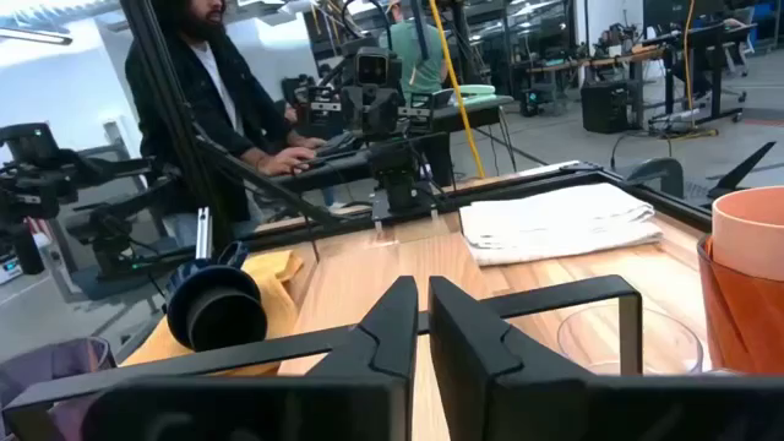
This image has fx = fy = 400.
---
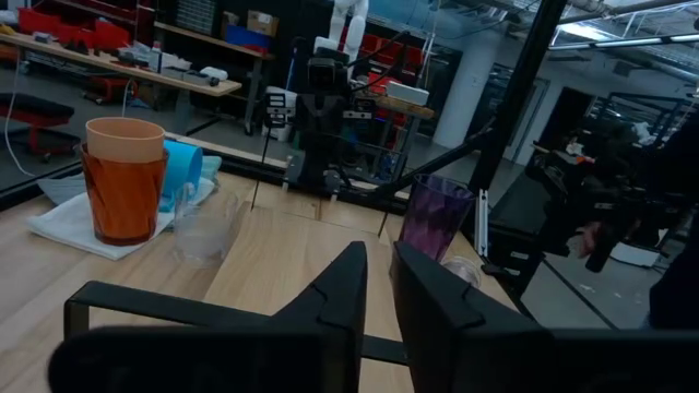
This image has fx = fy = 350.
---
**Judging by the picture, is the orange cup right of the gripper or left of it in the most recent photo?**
Left

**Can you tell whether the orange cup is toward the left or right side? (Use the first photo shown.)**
Right

